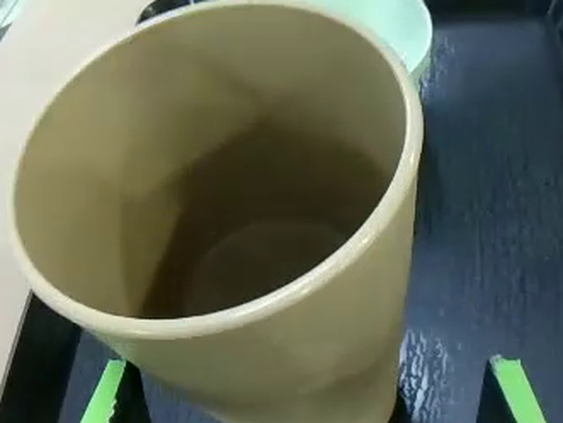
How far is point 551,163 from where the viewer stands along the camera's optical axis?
0.948ft

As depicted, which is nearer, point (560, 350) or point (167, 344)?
point (167, 344)

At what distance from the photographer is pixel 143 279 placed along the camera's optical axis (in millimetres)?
152

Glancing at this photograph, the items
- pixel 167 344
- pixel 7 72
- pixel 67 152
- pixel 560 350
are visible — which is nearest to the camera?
pixel 167 344

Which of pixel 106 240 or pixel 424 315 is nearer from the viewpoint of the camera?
pixel 106 240

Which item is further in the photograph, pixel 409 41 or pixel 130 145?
pixel 409 41

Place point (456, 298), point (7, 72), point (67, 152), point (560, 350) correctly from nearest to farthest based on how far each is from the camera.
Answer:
point (67, 152) < point (560, 350) < point (456, 298) < point (7, 72)

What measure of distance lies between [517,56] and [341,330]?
0.284 metres

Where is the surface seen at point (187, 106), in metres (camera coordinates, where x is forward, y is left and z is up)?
(0.143, 0.022, 0.025)

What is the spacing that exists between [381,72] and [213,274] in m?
0.079

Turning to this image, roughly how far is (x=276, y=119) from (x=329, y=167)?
1.8cm

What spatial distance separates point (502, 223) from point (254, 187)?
6.23 inches

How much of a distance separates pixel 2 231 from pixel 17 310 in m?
0.059

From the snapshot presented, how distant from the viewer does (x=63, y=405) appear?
26.7 cm

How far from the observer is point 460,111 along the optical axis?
0.319 meters

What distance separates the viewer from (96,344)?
11.12 inches

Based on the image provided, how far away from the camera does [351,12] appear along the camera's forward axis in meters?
0.307

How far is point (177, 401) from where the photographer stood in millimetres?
257

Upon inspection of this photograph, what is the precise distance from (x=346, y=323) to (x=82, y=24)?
1.361 ft

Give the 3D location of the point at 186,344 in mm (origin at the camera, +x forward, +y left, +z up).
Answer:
(93, 15, -20)

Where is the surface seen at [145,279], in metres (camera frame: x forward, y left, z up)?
(0.153, 0.035, -0.017)

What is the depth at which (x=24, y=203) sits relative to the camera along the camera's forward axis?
11.5 centimetres

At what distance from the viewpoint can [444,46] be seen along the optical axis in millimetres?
350
